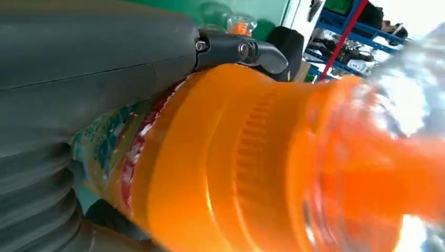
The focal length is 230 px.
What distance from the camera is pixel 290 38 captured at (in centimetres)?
70.2

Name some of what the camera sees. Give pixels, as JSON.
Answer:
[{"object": "bottle", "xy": [251, 168]}]

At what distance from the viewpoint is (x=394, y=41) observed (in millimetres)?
2523
